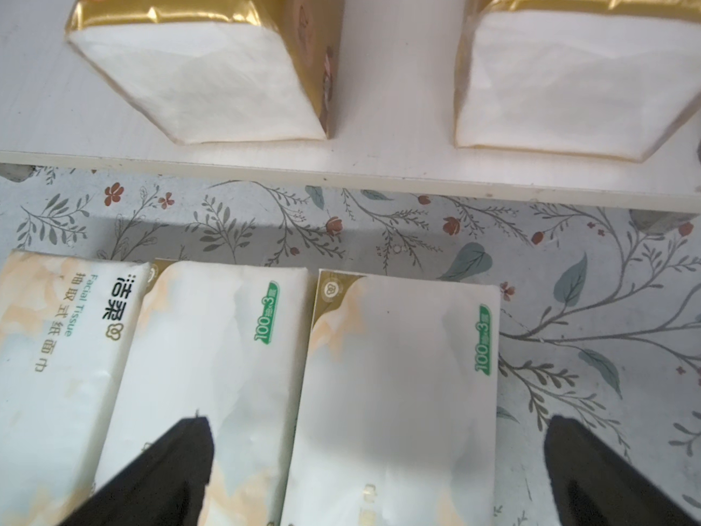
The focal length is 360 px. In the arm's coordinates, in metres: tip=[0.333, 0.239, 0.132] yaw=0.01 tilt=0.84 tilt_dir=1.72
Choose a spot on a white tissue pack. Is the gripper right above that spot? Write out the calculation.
White tissue pack: at (390, 472)
Going straight down, the gripper lands at: (401, 421)
Error right in the picture ≈ -0.005 m
Error up in the picture ≈ -0.018 m
Picture right, in the arm's axes = (cos(yaw), sin(yaw)) = (cos(0.01), sin(0.01)) = (1.000, 0.010)
Picture up, in the arm's axes = (-sin(yaw), cos(yaw)) = (-0.010, 1.000)
Move = error right · picture right + error up · picture up = -0.005 · (1.000, 0.010) + (-0.018) · (-0.010, 1.000) = (-0.005, -0.018) m
Target = tip + move = (0.333, 0.239) + (-0.005, -0.018) = (0.328, 0.221) m
Distance to move = √((-0.005)² + (-0.018)²) = 0.019 m
Lined up (within 0.02 m)? 0.019 < 0.02, so yes
